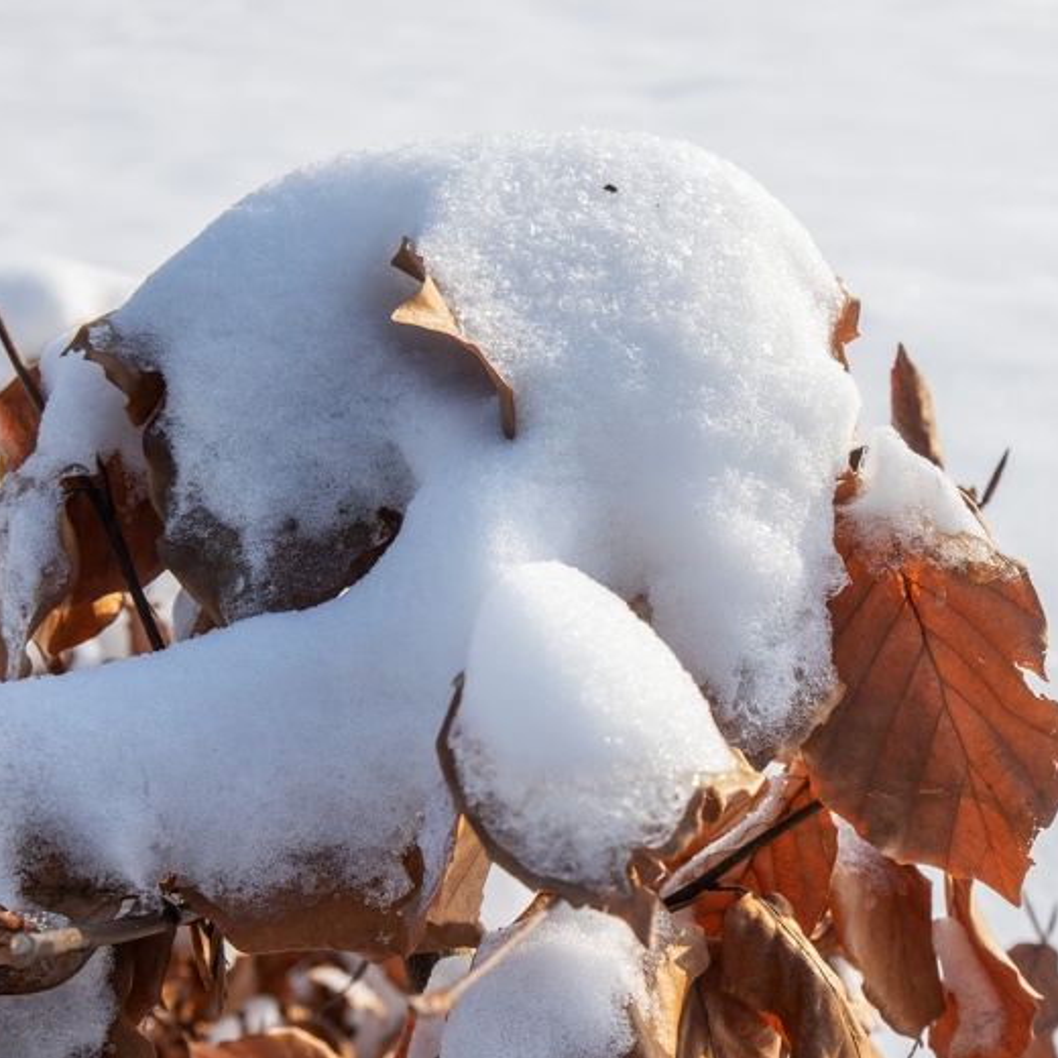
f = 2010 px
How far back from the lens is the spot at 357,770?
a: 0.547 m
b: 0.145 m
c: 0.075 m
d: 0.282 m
d
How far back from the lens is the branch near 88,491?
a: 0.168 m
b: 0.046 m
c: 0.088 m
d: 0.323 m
d
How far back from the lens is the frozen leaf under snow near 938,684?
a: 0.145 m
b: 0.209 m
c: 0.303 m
c
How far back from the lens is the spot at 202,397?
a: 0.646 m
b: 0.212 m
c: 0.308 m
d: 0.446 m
c
